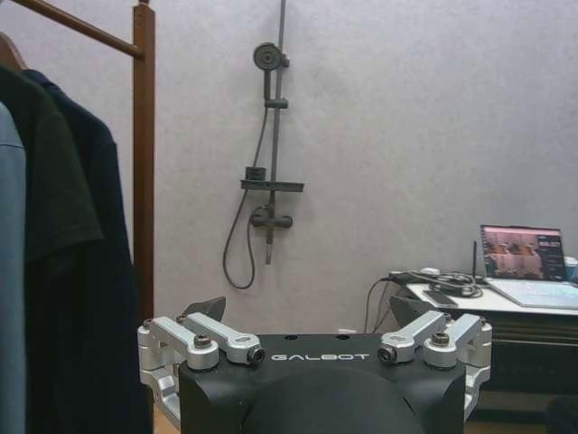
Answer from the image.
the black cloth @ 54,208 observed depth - 43 centimeters
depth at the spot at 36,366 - 47 centimeters
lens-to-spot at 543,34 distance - 161 centimeters
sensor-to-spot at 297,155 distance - 167 centimeters
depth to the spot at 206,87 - 164 centimeters
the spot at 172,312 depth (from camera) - 175 centimeters
